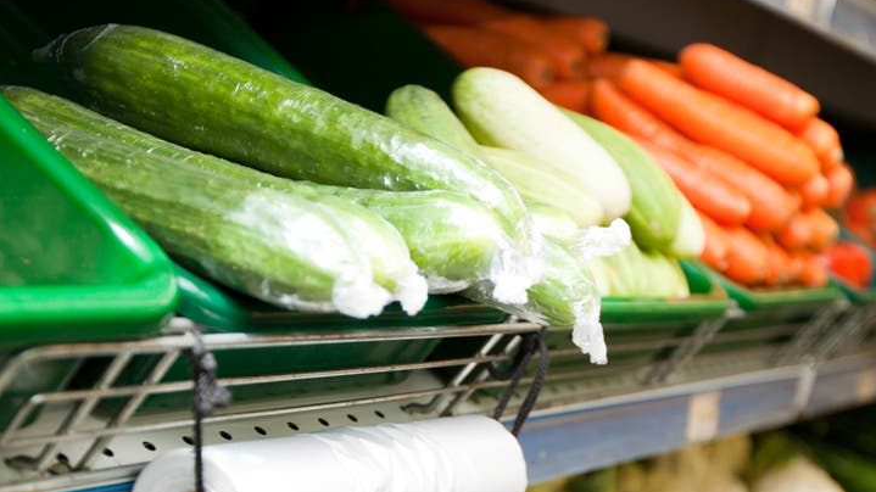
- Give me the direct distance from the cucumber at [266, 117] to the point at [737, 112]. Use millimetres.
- It's about 649 millimeters.
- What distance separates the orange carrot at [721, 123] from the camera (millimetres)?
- Somewhere near 1497 millimeters.
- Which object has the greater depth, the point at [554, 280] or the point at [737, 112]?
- the point at [737, 112]
